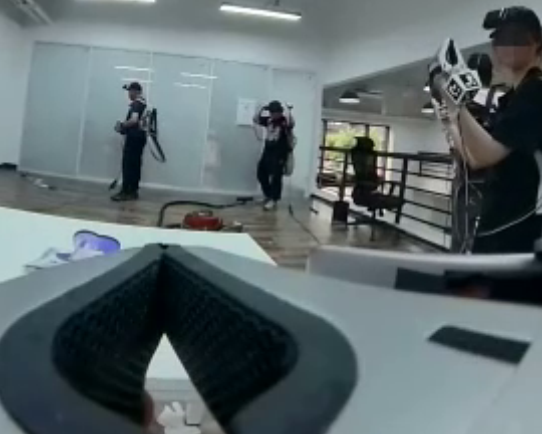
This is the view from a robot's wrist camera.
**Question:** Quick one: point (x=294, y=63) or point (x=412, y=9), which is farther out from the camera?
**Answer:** point (x=294, y=63)

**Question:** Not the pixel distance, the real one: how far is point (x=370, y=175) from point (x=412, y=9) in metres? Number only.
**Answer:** 2.08

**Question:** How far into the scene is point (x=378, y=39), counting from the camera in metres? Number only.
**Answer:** 3.87

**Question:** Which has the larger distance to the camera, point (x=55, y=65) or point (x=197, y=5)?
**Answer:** point (x=197, y=5)

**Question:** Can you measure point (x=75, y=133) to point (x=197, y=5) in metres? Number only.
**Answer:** 3.03

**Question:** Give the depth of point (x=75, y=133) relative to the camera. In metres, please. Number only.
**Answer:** 3.90

